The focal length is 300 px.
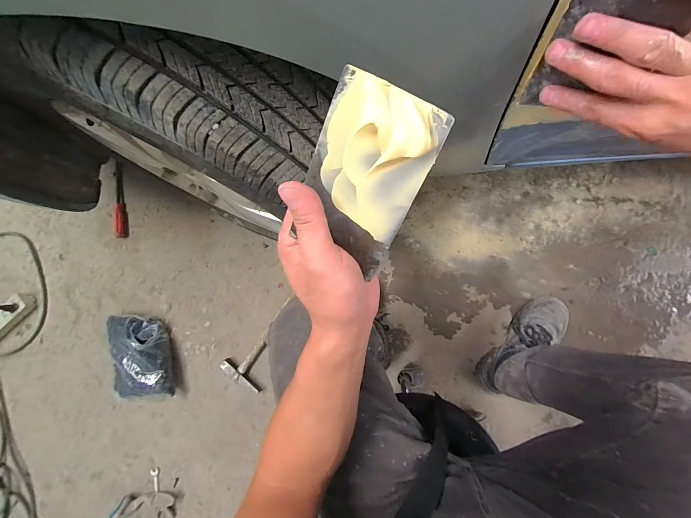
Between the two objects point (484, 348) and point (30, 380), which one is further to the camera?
point (30, 380)

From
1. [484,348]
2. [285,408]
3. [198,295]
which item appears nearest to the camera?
[285,408]

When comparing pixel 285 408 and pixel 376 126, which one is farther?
pixel 285 408

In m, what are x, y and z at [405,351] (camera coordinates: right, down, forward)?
(0.153, 0.237, 0.764)

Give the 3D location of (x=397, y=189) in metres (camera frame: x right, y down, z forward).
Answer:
(0.034, -0.046, 0.198)

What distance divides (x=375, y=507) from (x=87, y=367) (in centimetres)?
90.1

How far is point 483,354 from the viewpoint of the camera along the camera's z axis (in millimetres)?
739

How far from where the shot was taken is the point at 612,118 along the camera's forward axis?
9.05 inches

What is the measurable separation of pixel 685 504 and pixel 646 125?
0.380 metres

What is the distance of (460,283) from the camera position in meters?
0.772

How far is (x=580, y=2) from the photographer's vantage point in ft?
0.632

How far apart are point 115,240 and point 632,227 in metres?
1.401

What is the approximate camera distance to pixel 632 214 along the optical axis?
0.748 meters

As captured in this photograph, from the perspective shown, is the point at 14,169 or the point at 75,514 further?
the point at 75,514

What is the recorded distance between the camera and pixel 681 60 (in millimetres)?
185

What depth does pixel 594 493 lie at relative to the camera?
34.7 cm

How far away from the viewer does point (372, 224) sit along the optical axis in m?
0.210

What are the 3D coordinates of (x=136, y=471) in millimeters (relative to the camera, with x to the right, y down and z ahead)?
(-551, 561, 784)

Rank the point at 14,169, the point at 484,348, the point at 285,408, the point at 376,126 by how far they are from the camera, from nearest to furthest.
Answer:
the point at 376,126 < the point at 285,408 < the point at 14,169 < the point at 484,348

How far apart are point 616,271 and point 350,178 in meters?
0.861

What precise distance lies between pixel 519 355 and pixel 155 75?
718 millimetres

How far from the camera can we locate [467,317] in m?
0.759

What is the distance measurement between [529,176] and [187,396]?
1.086 metres
